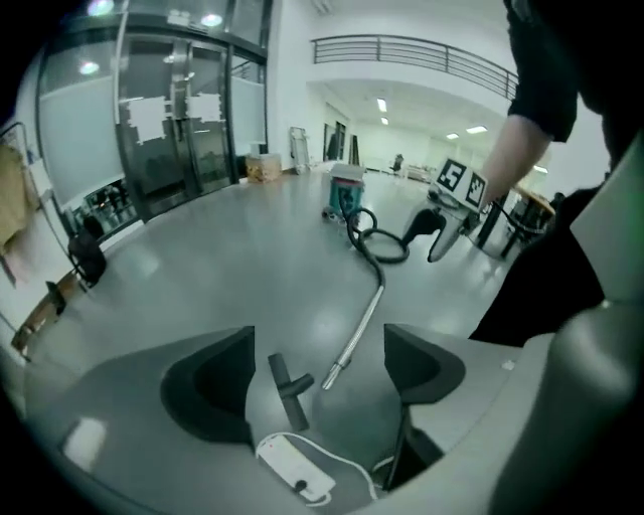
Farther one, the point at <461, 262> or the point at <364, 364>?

The point at <461, 262>.

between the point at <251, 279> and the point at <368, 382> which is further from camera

The point at <251, 279>.

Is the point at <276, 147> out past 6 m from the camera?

No.

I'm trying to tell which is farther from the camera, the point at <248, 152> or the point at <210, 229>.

The point at <248, 152>.

